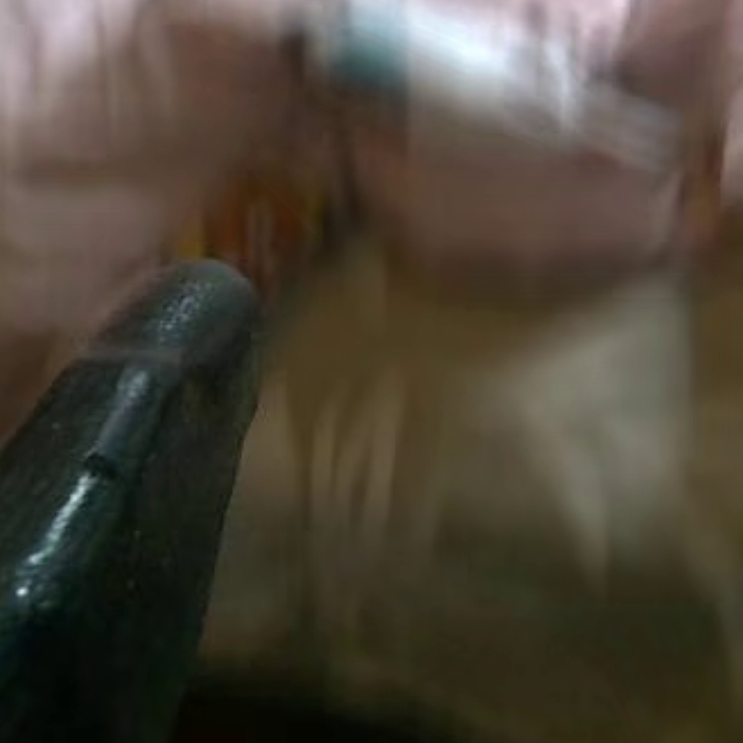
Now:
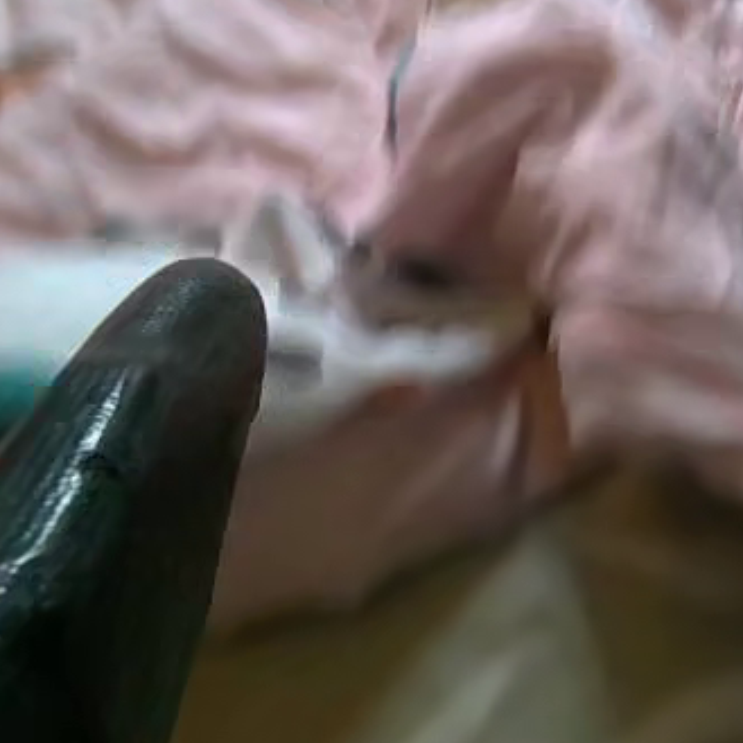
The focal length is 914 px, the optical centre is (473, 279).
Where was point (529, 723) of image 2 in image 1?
[630, 375]
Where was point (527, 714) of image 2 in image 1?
[630, 369]
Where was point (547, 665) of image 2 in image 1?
[653, 345]
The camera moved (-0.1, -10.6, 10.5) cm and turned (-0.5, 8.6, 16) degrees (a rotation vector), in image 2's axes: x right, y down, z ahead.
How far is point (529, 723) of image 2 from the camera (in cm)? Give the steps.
Same point in image 1: (630, 375)
Lens distortion: small
Without the rotation = (630, 375) rotated by (0.5, -8.6, -16) degrees = (512, 338)
Parallax in y = 338 - 723 = -385 px
Pixels from centre = 338 - 279 = 59 px
Depth = (focal length · move down - pixels from centre · move ahead) / parallax = (914 · (-10.6) - 59 · 10.5) / (-385) = (-9688.4 - 619.5) / (-385) = -10307.9 / (-385) = 26.8 cm
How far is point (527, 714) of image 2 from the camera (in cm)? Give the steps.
Same point in image 1: (630, 369)
Lens distortion: small
Without the rotation = (630, 369) rotated by (0.5, -8.6, -16) degrees = (510, 333)
Parallax in y = 333 - 714 = -381 px
Pixels from centre = 333 - 279 = 54 px
Depth = (focal length · move down - pixels from centre · move ahead) / parallax = (914 · (-10.6) - 54 · 10.5) / (-381) = (-9688.4 - 567) / (-381) = -10255.4 / (-381) = 26.9 cm
